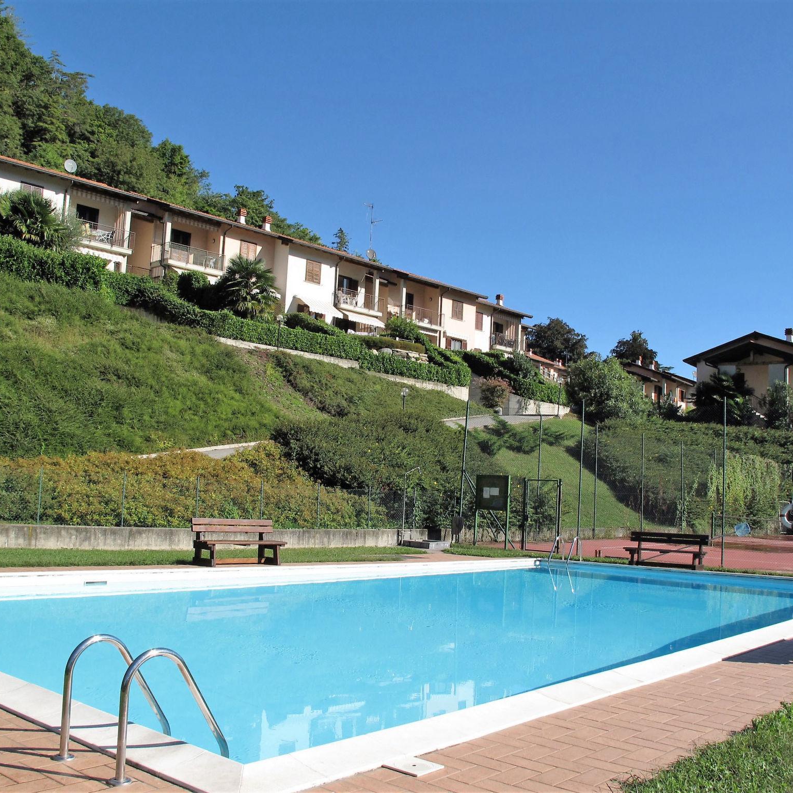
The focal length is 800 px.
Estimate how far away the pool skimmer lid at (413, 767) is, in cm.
438.7
